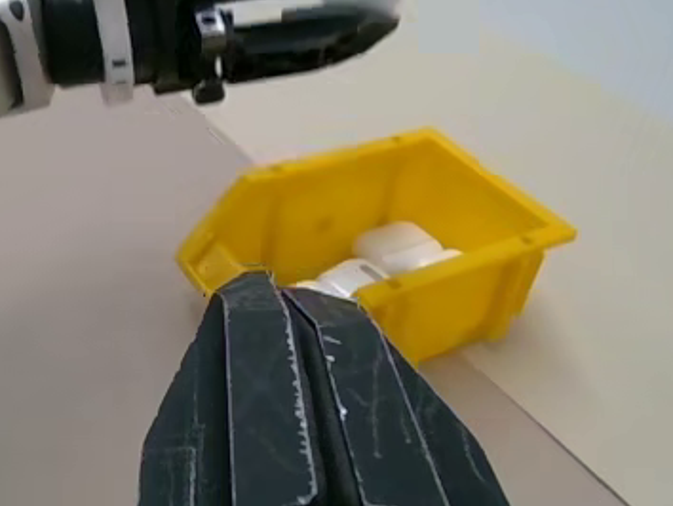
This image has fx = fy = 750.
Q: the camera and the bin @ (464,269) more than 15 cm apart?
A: yes
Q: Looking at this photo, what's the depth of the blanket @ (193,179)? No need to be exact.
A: The camera can't see the blanket from here.
